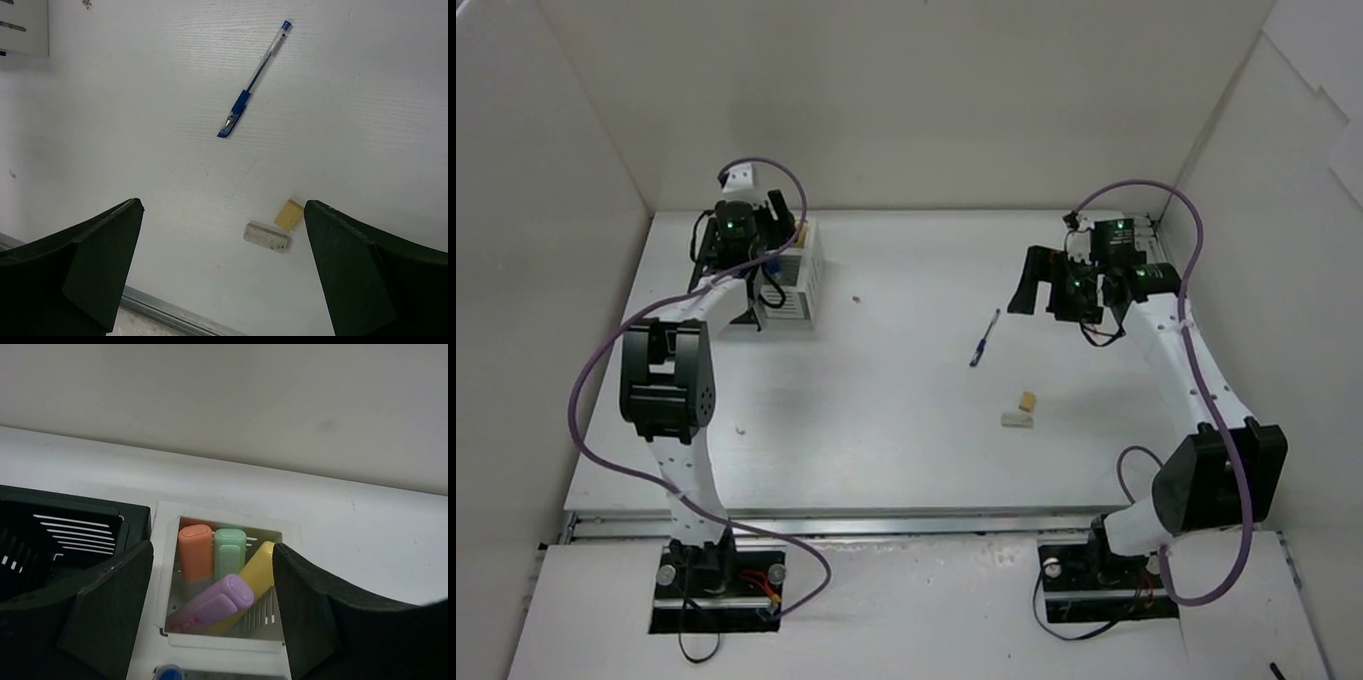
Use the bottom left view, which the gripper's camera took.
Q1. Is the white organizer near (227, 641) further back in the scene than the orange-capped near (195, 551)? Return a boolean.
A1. False

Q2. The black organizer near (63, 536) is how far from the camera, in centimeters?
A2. 21.4cm

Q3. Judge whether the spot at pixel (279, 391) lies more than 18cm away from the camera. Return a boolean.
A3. True

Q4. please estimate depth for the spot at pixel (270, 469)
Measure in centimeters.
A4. 38.7cm

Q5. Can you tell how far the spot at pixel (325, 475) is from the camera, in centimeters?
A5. 40.6cm

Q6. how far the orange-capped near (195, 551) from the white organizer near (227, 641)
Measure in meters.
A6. 0.060m

